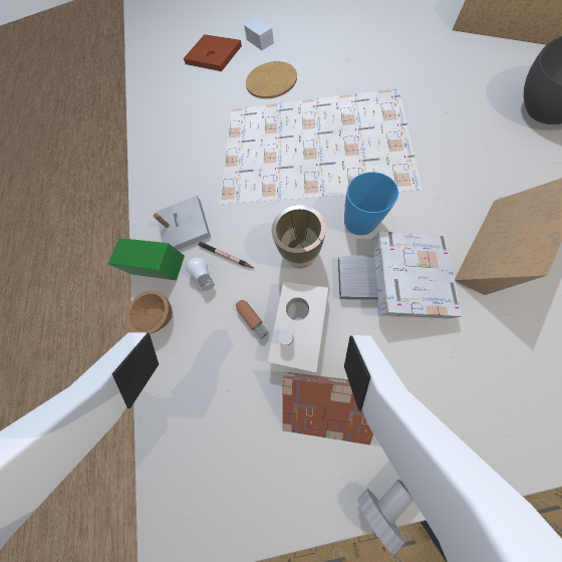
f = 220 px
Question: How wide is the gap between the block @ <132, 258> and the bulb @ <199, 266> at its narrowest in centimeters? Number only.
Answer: 2

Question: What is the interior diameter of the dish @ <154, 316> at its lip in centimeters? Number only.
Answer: 5

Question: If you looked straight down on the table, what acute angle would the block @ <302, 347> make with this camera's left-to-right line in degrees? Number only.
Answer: 79

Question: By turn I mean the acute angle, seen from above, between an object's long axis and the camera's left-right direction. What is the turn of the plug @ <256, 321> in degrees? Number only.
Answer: 51

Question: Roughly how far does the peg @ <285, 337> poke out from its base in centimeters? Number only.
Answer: 2

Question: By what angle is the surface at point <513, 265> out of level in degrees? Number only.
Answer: 64

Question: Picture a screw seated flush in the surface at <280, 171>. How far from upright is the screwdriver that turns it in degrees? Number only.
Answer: 0

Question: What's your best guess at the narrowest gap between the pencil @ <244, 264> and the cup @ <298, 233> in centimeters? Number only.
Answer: 4

